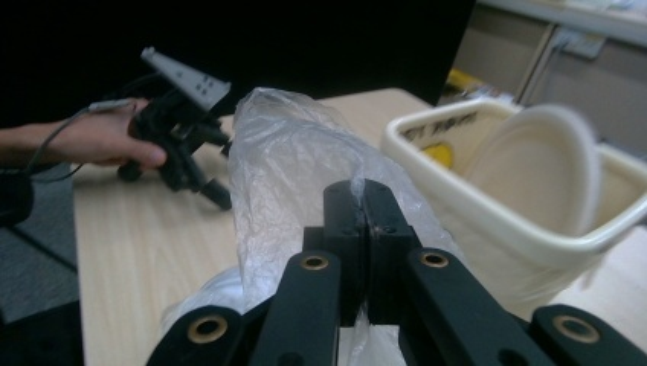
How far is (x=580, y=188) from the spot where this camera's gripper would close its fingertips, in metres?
0.183

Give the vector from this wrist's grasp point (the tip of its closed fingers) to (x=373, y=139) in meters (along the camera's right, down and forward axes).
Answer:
(0.071, -0.076, 0.415)

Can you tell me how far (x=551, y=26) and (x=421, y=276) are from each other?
1708mm

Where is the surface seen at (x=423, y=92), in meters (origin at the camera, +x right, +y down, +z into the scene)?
(0.447, -0.404, 1.472)

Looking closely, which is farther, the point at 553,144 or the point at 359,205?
the point at 553,144

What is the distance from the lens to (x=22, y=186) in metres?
0.356

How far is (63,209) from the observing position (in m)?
1.153

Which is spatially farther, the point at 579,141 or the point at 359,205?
the point at 579,141

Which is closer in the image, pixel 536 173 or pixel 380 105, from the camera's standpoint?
pixel 536 173

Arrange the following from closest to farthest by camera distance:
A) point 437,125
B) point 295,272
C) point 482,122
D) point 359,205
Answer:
1. point 295,272
2. point 359,205
3. point 437,125
4. point 482,122

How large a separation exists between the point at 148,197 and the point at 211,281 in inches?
5.97

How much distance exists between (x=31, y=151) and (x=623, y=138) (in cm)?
174.9

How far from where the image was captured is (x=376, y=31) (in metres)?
1.143

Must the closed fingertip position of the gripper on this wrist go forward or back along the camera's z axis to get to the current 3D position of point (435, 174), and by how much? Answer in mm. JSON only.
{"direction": "forward", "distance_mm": 98}

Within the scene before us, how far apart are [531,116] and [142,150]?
351 millimetres

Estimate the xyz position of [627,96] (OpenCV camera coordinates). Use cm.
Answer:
(113.7, -32.2, 123.0)

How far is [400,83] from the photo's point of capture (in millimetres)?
1357

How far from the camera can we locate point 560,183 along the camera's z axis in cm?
23.9

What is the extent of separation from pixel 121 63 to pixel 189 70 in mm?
595

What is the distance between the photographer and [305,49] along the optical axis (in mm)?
1045

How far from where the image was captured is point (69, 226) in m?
1.102

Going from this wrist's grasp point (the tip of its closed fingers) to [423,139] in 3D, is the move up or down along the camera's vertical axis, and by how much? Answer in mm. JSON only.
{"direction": "up", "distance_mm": 46}

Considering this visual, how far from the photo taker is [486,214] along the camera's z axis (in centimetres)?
18.8

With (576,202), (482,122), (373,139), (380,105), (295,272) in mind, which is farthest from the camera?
(380,105)

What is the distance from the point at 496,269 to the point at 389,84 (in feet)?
4.058

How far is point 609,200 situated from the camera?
0.856 feet

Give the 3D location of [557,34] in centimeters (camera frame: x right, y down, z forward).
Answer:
(95.4, -60.5, 133.7)
